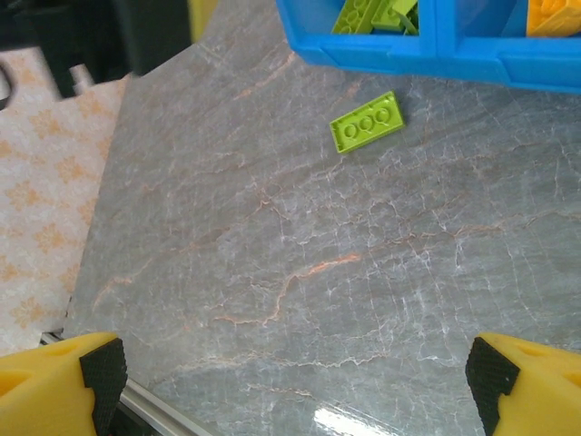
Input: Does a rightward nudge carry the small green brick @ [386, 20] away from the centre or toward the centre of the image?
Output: Away from the centre
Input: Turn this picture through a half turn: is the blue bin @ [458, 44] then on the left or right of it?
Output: Left
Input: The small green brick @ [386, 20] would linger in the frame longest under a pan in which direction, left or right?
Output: Right
